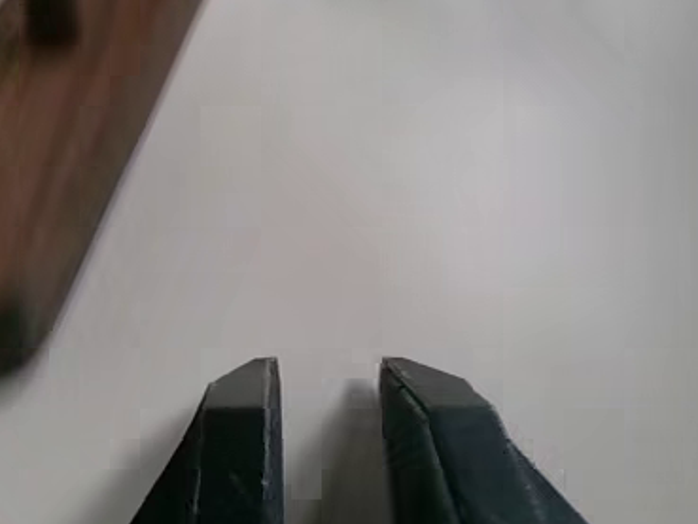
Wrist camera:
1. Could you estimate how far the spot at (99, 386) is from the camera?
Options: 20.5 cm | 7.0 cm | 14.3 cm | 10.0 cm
10.0 cm
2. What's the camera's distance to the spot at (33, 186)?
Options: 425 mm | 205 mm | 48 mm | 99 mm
99 mm
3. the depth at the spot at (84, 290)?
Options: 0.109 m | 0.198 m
0.109 m
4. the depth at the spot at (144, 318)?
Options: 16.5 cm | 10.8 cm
10.8 cm
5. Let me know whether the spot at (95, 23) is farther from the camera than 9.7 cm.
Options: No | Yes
Yes
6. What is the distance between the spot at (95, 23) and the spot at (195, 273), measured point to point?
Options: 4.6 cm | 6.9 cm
4.6 cm
